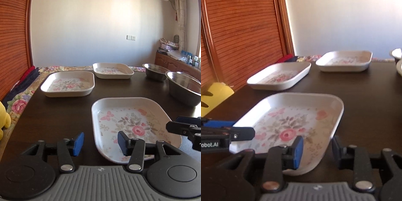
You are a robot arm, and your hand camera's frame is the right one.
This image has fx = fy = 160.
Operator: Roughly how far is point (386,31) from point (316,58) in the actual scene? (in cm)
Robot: Roughly 108.5 cm.
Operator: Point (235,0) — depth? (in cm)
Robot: Roughly 80.1 cm.
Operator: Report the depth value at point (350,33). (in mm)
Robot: Roughly 1884 mm.
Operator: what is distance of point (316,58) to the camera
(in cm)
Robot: Roughly 141.9 cm.
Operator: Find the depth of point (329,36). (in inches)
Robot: Roughly 80.1 in.
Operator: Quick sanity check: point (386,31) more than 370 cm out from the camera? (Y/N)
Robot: N.
